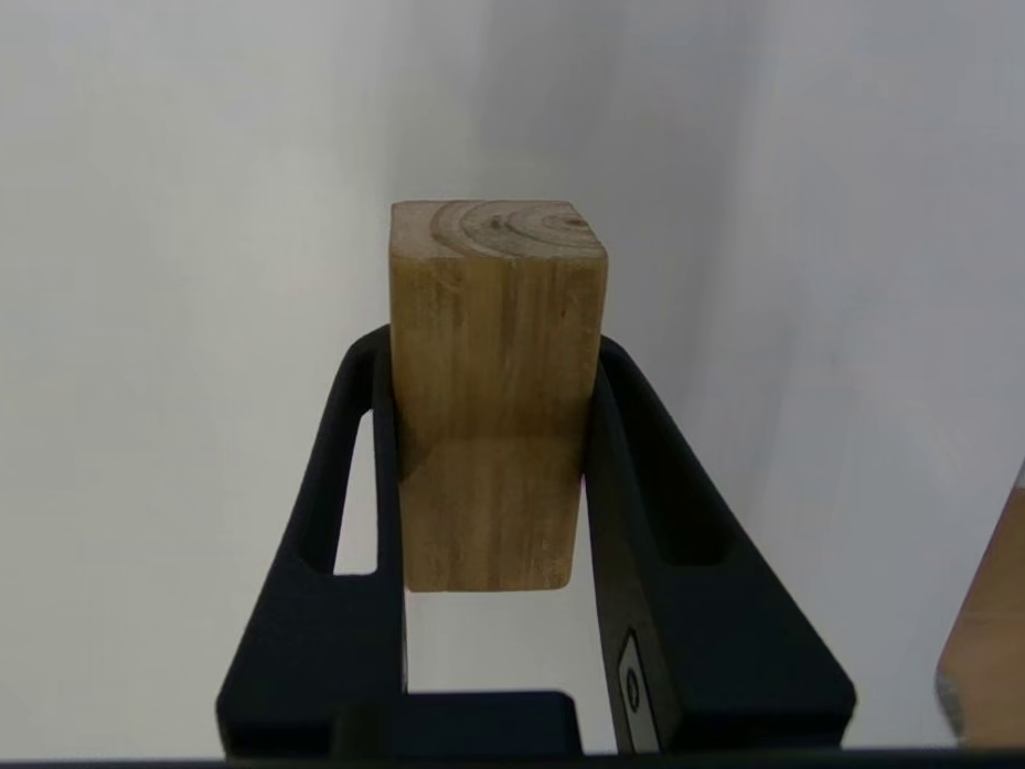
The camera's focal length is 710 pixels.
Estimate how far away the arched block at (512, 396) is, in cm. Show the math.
True span ~ 2.8 cm
Edge pixels: (395, 396), (590, 396)
Span in pixels = 590 - 395 = 195 px
Distance = focal length * true span / span in pixels = 710 * 2.8 / 195 = 10.2 cm
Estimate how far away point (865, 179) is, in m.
0.180
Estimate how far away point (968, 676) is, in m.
0.278
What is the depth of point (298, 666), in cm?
6.6
